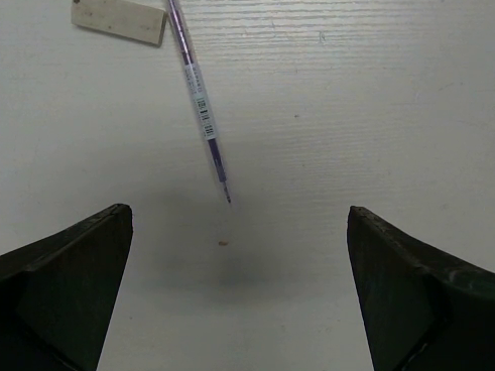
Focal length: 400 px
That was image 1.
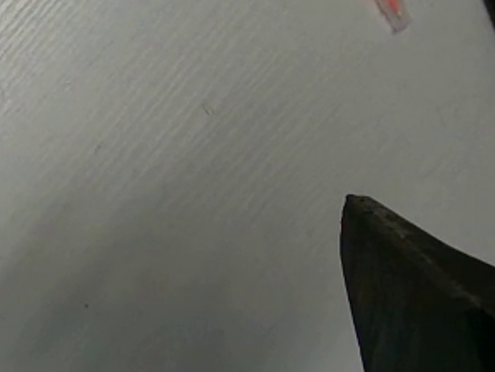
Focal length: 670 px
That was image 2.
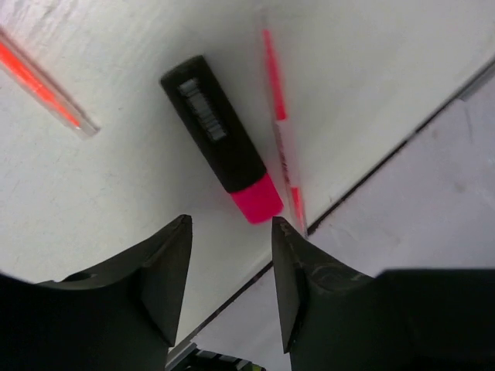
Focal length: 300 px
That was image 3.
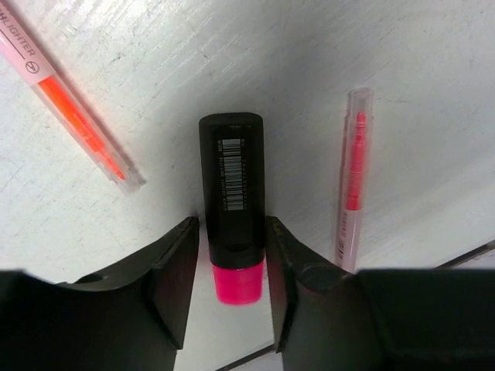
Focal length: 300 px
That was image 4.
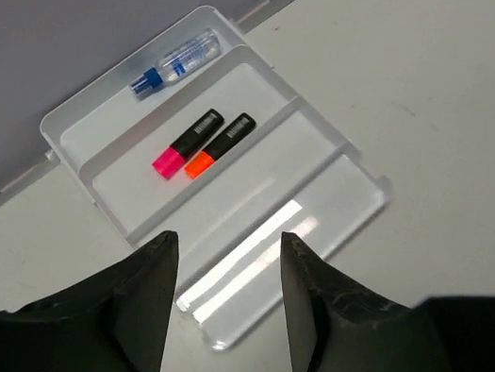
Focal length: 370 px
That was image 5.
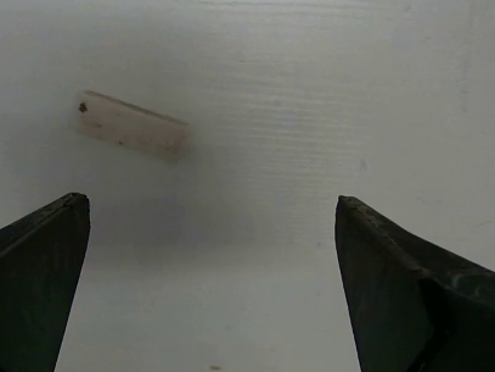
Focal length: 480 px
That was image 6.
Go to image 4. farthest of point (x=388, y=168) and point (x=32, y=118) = point (x=388, y=168)
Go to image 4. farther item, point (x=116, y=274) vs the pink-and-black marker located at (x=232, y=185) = pink-and-black marker located at (x=232, y=185)
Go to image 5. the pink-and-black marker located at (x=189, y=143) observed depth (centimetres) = 45.2
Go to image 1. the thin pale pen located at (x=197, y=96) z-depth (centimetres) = 24.6
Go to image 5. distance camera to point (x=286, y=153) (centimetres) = 45.8
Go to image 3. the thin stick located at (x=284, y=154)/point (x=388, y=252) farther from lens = point (x=388, y=252)
